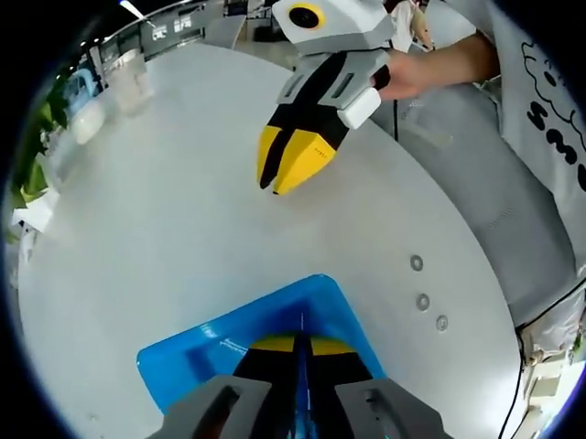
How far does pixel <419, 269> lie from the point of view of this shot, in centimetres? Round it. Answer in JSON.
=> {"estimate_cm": 16}
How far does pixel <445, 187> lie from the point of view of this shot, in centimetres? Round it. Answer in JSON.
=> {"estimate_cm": 23}
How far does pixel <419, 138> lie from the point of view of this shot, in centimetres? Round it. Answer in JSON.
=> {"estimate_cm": 25}
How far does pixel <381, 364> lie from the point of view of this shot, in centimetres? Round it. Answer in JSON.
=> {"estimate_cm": 13}
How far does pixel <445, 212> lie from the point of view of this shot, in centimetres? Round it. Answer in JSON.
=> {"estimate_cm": 19}
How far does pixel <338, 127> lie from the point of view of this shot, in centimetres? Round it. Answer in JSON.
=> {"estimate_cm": 11}
